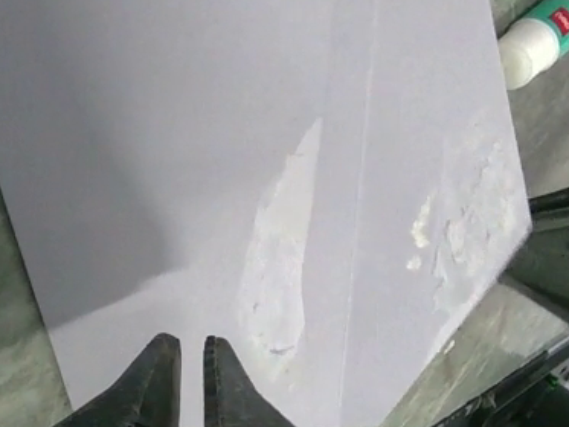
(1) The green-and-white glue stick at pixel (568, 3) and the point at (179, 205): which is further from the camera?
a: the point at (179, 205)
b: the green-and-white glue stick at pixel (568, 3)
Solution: b: the green-and-white glue stick at pixel (568, 3)
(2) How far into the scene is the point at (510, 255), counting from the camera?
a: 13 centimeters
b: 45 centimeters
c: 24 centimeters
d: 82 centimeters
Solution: c: 24 centimeters
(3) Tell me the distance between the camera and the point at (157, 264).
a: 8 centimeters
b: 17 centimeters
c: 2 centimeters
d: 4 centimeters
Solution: b: 17 centimeters
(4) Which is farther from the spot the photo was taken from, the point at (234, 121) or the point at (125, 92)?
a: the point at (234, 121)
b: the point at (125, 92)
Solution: a: the point at (234, 121)
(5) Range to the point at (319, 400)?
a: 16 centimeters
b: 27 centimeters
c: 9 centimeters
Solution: b: 27 centimeters
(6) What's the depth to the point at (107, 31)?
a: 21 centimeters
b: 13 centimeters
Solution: b: 13 centimeters
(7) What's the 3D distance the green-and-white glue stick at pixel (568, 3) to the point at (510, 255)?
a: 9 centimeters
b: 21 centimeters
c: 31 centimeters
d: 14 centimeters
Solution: a: 9 centimeters
